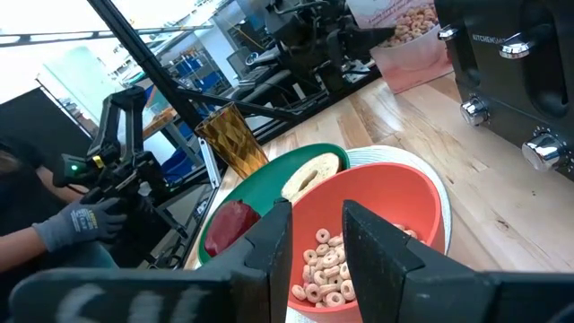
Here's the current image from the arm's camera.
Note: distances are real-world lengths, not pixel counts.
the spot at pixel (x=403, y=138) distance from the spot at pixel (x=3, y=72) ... 4149 mm
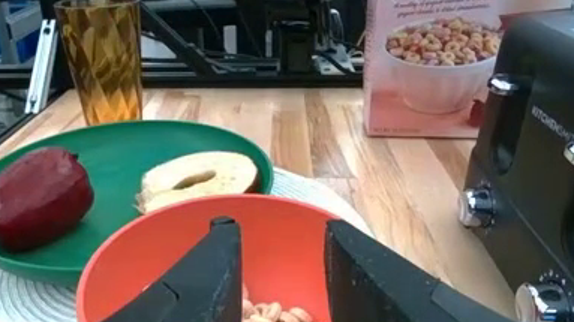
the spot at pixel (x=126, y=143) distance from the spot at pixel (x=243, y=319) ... 274 mm
